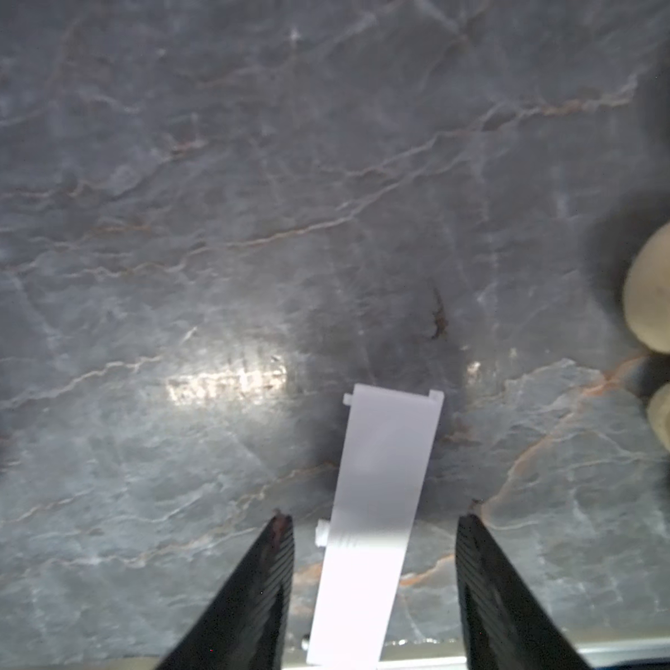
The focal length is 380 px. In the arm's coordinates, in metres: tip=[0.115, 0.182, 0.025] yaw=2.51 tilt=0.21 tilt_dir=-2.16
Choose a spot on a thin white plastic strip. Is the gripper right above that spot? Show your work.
Thin white plastic strip: pixel (393, 420)
Where the gripper would land: (374, 495)
Error right in the picture ≈ 0.006 m
Error up in the picture ≈ 0.023 m
Picture right, in the arm's axes = (cos(yaw), sin(yaw)) = (cos(2.51), sin(2.51)) = (-0.807, 0.590)
Picture up, in the arm's axes = (-sin(yaw), cos(yaw)) = (-0.590, -0.807)
Move = error right × picture right + error up × picture up = 0.006 × (-0.807, 0.590) + 0.023 × (-0.590, -0.807) = (-0.018, -0.015) m
Target = tip + move = (0.115, 0.182) + (-0.018, -0.015) = (0.097, 0.167) m
Distance to move = √((-0.018)² + (-0.015)²) = 0.023 m
Lined up (within 0.02 m)? 0.023 ≥ 0.02, so no
